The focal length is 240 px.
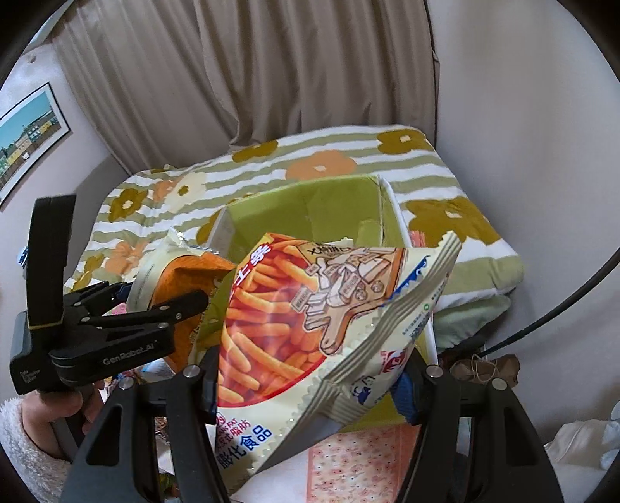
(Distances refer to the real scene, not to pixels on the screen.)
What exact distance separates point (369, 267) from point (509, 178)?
3.259ft

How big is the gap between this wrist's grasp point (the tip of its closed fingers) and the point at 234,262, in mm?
251

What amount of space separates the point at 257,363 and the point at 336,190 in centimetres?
30.4

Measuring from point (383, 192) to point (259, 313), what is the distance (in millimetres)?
278

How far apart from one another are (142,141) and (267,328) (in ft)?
6.134

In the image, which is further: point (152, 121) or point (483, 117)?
point (152, 121)

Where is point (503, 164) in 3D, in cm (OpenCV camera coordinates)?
(76.6, -40.2, 66.3)

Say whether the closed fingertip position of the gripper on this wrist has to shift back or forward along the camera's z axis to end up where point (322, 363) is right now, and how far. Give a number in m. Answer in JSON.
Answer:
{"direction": "back", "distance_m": 0.058}

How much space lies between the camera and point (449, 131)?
1.003 m

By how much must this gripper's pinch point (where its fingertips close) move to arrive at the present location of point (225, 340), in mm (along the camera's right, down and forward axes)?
(-34, -7, -45)

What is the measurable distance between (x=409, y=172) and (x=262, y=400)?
2.870 feet

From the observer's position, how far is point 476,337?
0.637 m

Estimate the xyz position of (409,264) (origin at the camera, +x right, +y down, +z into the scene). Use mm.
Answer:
(34, 0, 78)

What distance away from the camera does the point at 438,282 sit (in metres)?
0.079

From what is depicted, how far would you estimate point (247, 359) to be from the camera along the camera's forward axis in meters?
0.079

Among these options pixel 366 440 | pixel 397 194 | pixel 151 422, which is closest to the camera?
pixel 151 422

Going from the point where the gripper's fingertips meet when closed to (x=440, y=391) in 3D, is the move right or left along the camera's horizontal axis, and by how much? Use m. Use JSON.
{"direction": "right", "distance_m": 0.043}

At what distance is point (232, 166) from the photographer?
1096 millimetres

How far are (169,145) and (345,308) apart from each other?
1.783m

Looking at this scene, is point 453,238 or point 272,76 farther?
point 272,76

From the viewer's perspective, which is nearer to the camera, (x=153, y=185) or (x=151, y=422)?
(x=151, y=422)

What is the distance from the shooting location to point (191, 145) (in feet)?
4.268

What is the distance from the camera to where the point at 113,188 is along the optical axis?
3.953 ft

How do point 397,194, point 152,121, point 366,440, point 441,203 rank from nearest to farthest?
1. point 366,440
2. point 441,203
3. point 397,194
4. point 152,121

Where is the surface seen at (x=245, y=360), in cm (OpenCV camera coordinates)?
(-2.4, 3.4, 7.9)

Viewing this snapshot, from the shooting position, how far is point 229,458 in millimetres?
64

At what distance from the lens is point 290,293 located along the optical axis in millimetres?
86
